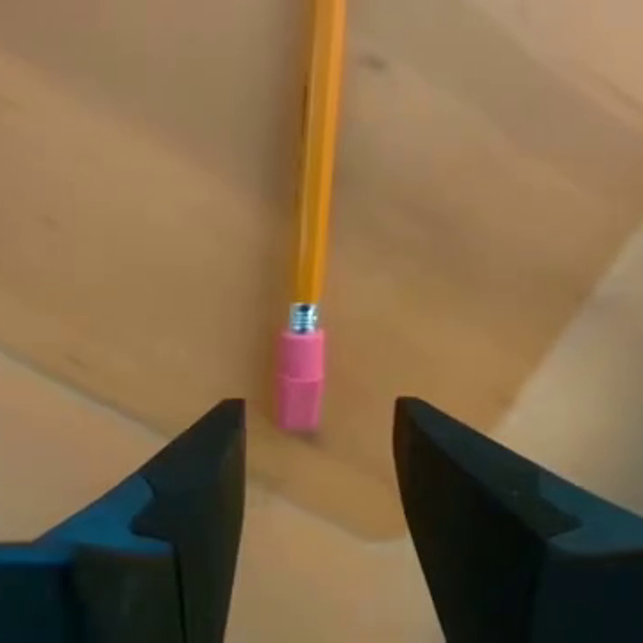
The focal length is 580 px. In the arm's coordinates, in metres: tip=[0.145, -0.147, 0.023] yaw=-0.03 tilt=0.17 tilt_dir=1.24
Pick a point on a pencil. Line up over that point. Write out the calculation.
Pencil: pixel (313, 188)
Spot straight below the gripper: (310, 377)
Gap right in the image ~ 0.000 m
Gap up in the image ~ 0.043 m
Image right, in the arm's axes = (cos(yaw), sin(yaw)) = (cos(-0.03), sin(-0.03)) = (1.000, -0.030)
Image up, in the arm's axes = (-sin(yaw), cos(yaw)) = (0.030, 1.000)
Move = gap right * image right + gap up * image up = 0.000 * (1.000, -0.030) + 0.043 * (0.030, 1.000) = (0.001, 0.043) m
New position = tip + move = (0.145, -0.147) + (0.001, 0.043) = (0.146, -0.104) m
Distance to move = sqrt(0.001**2 + 0.043**2) = 0.043 m
Lined up already (within 0.02 m)? 0.043 >= 0.02, so no
